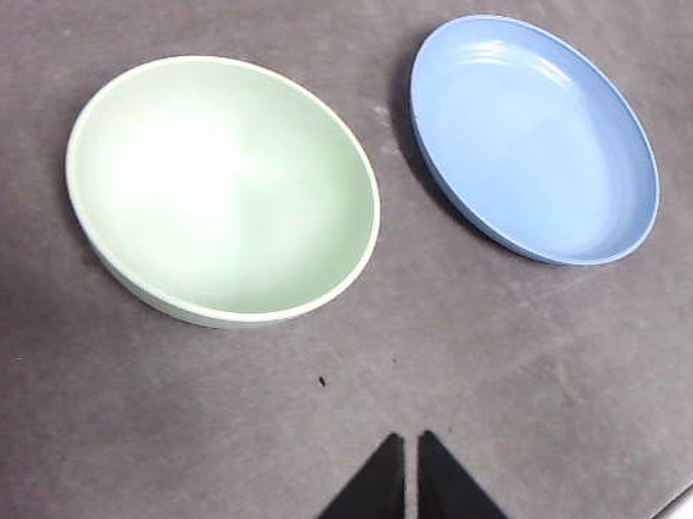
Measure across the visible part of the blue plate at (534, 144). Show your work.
Real size ≈ 19.9 cm
Opposite edges: (427, 38), (636, 246)
Apparent size = sqrt((636 - 427)^2 + (246 - 38)^2) = 295 px
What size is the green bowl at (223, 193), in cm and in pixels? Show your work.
Real size ≈ 13.7 cm
Opposite edges: (77, 214), (369, 164)
Apparent size = sqrt((369 - 77)^2 + (214 - 164)^2) = 296 px
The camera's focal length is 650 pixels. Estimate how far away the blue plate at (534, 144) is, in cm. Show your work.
Distance from the camera = focal length * real size / apparent size = 650 * 19.9 / 295 = 43.8 cm
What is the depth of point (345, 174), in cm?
33.9
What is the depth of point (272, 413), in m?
0.32
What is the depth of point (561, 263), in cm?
41.8
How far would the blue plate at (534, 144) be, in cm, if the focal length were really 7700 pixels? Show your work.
Distance from the camera = focal length * real size / apparent size = 7700 * 19.9 / 295 = 519.4 cm
